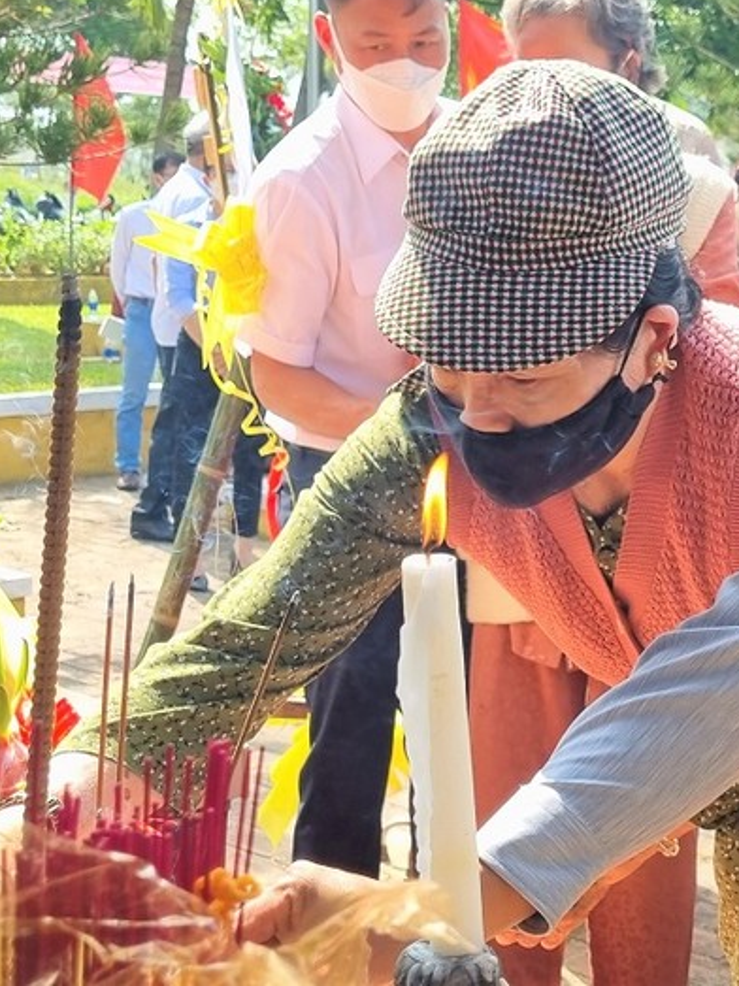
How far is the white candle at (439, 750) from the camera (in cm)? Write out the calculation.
Edges: (421, 553), (449, 925)
True size ≈ 21.0 cm
Apparent size = √((449 − 421)² + (925 − 553)²) = 373 px
Focal length ≈ 1850 px
Distance = focal length × true size / apparent size = 1850 × 21.0 / 373 = 104.2 cm
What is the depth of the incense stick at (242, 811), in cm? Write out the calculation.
Edges: (246, 750), (240, 874)
True size ≈ 7.6 cm
Apparent size = √((246 − 240)² + (874 − 750)²) = 124 px
Distance = focal length × true size / apparent size = 1850 × 7.6 / 124 = 113.4 cm
